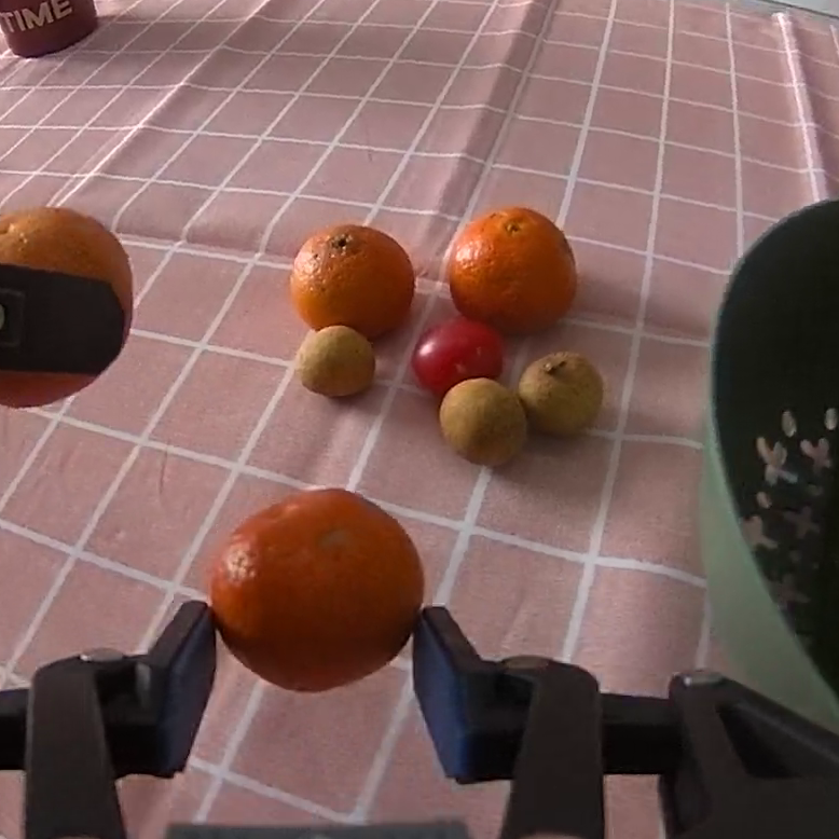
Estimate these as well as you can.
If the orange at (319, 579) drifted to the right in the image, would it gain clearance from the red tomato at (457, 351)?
no

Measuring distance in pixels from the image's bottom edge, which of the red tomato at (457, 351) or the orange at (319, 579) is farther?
the red tomato

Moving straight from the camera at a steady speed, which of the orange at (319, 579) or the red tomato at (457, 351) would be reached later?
the red tomato

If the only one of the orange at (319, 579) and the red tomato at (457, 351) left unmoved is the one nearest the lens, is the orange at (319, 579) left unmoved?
yes

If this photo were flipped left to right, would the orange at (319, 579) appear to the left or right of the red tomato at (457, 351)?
right

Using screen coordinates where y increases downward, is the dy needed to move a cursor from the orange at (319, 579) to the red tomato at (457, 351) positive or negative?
negative

